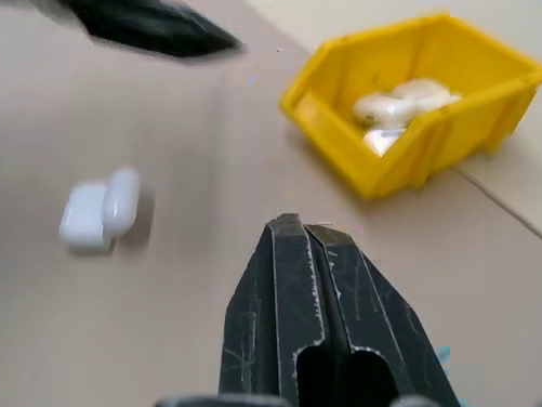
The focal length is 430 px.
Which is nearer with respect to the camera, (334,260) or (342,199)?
(334,260)

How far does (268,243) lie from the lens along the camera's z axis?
0.077m

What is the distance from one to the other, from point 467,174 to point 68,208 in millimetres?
296

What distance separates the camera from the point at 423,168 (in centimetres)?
29.7

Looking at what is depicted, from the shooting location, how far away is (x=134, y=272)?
0.274m

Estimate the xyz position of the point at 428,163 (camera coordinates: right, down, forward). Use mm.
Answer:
(111, -28, 301)

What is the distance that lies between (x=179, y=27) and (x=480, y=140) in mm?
254

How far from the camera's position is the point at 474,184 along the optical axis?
340 mm

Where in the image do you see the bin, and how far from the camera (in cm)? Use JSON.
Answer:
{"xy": [450, 132], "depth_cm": 28.3}

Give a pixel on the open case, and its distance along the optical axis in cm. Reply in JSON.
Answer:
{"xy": [102, 211], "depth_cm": 27.2}

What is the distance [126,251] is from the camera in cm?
28.4

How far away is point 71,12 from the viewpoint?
0.654 ft

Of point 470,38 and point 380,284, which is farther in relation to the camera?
point 470,38

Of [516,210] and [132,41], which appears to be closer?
[132,41]

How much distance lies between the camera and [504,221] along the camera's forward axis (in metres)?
0.319

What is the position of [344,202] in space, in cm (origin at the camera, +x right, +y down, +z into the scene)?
(5.6, 0.0, 32.5)

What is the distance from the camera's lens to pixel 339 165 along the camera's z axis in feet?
0.989
